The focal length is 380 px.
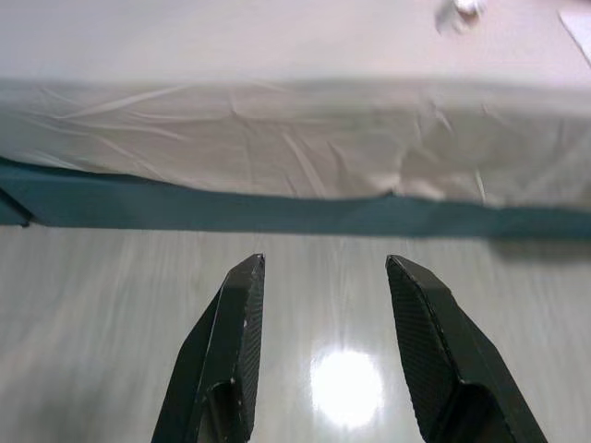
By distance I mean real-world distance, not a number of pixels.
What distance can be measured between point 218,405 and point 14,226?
1.05 meters

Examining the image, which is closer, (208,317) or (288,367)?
(208,317)

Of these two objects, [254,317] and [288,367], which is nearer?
[254,317]

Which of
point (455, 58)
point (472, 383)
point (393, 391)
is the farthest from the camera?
point (393, 391)

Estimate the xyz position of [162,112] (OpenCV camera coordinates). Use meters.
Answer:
(-0.197, -0.156, 0.548)

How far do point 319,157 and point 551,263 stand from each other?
65.9 cm

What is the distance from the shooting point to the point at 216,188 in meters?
0.69

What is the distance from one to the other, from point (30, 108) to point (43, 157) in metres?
0.12

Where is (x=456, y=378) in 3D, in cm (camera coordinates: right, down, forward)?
(2.9, 2.9, 6.8)

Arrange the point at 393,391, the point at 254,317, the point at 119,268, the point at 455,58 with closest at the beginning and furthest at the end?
1. the point at 254,317
2. the point at 455,58
3. the point at 393,391
4. the point at 119,268

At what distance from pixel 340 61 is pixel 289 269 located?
47.1 centimetres

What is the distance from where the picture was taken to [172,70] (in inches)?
20.74

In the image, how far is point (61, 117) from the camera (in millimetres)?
577

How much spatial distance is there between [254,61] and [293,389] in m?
0.59

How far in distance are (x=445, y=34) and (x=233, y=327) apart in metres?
0.63

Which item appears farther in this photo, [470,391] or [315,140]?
[315,140]

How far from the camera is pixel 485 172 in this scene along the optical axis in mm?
604

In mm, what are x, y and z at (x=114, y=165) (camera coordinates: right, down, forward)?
(-321, -93, 660)

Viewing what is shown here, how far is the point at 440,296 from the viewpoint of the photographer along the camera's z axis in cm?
8.4

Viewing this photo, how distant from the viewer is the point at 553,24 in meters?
0.59

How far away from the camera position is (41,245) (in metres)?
0.87

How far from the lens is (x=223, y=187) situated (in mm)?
687

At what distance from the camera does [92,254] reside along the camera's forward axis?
863 millimetres
